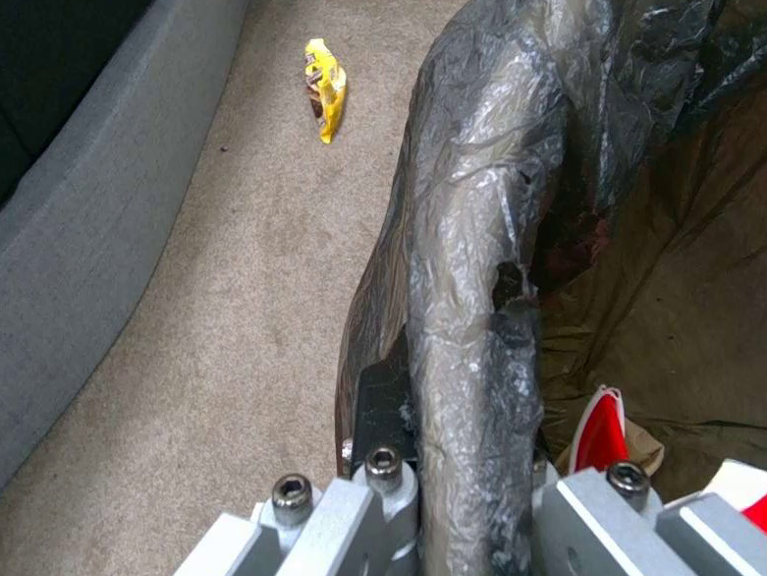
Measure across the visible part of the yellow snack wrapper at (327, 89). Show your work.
True size ≈ 6.8 cm
Opposite edges: (308, 92), (346, 87)
Size in pixels = √((346 - 308)² + (92 - 87)²) = 38 px
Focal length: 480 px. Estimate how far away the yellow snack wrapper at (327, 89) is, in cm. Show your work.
Distance = focal length × true size / size in pixels = 480 × 6.8 / 38 = 85.9 cm
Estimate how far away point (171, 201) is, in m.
0.72
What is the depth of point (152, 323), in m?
0.64
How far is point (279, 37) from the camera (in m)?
0.97
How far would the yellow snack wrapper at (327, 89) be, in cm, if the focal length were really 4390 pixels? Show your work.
Distance = focal length × true size / size in pixels = 4390 × 6.8 / 38 = 785.6 cm
